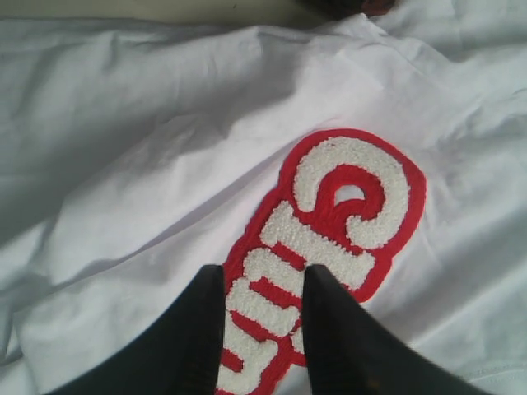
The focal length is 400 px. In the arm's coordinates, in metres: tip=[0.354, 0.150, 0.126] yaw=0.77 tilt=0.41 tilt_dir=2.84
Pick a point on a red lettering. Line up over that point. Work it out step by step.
Red lettering: pixel (329, 222)
Where the gripper would land: (301, 233)
Gap right in the image: about 0.017 m
Gap up in the image: about 0.006 m
Image right, in the arm's axes = (cos(yaw), sin(yaw)) = (cos(0.77), sin(0.77)) = (0.718, 0.696)
Image up, in the arm's axes = (-sin(yaw), cos(yaw)) = (-0.696, 0.718)
Move = gap right * image right + gap up * image up = 0.017 * (0.718, 0.696) + 0.006 * (-0.696, 0.718) = (0.008, 0.016) m
Goal = tip + move = (0.354, 0.150) + (0.008, 0.016) = (0.362, 0.166) m
Length of the move = sqrt(0.008^2 + 0.016^2) = 0.018 m
Lined up before the move (within 0.02 m)? 0.018 < 0.02, so yes
